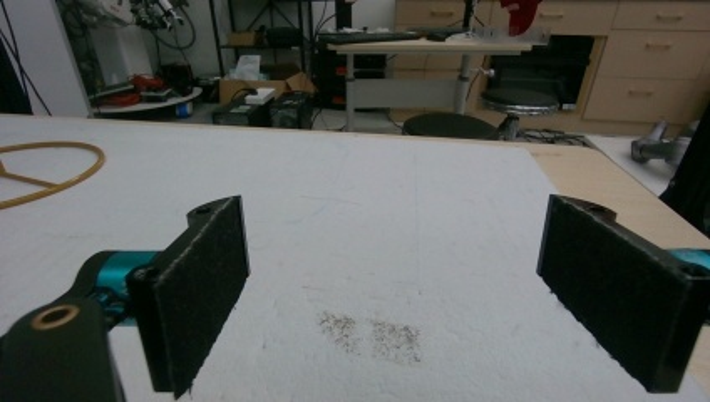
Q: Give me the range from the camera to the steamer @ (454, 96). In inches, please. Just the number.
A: Not visible
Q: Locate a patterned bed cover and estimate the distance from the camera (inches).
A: Patterned bed cover not found
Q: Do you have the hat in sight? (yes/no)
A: No
